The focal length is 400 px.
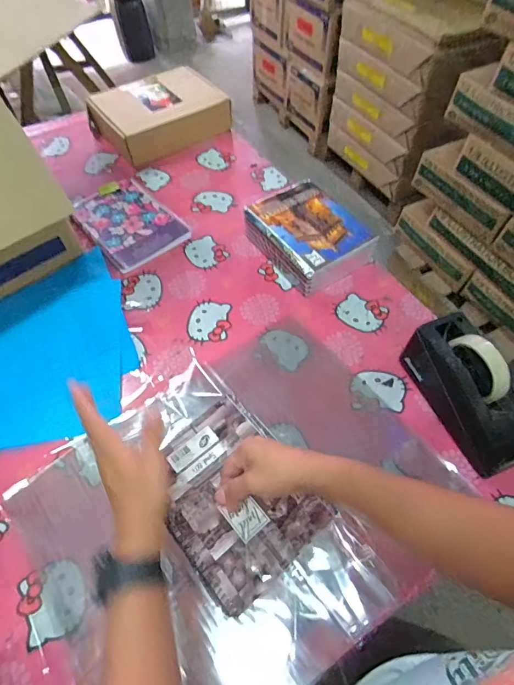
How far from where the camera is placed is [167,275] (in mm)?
721

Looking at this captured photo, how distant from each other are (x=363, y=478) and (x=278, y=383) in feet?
0.852

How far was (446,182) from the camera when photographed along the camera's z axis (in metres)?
1.440

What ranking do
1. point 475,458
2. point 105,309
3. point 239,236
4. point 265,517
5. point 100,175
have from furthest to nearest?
point 100,175 → point 239,236 → point 105,309 → point 475,458 → point 265,517

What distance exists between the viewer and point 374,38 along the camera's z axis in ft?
5.285

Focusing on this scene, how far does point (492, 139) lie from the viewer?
1242mm

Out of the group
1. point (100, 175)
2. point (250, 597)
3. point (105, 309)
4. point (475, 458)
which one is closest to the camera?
point (250, 597)

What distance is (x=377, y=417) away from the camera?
572mm

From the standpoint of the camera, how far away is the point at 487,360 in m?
0.493

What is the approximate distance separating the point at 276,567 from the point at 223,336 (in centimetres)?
34.6

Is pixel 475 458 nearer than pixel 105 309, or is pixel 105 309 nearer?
pixel 475 458

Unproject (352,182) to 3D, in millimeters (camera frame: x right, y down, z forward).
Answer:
(515, -861, 2140)

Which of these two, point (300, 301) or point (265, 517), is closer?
point (265, 517)

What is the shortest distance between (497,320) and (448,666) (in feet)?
4.743

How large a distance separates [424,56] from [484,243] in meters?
0.709

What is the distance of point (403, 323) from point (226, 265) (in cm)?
32.9

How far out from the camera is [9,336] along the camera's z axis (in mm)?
650

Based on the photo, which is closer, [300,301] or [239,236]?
[300,301]

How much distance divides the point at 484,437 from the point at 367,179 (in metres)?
1.774

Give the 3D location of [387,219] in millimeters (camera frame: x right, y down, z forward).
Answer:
(678, -636, 2061)

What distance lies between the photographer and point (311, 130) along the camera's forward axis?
2.243 metres

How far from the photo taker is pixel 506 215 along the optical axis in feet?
4.279

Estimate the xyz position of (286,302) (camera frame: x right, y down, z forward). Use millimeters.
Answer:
(52, -70, 688)
